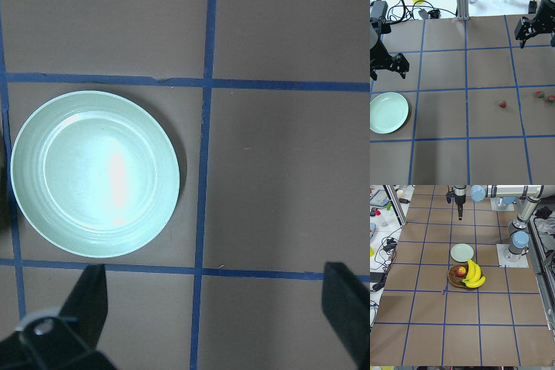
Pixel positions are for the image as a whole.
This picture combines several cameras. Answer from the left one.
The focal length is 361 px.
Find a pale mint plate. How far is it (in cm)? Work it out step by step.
Position in the image: (96, 173)
Edges: (11, 174), (180, 174)
Size in pixels = 180 - 11 = 169 px
True size ≈ 19.5 cm
Distance from the camera = focal length · true size / size in pixels = 361 · 19.5 / 169 = 41.7 cm
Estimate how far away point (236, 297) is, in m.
0.474
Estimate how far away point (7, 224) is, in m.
0.460
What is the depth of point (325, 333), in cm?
48.2
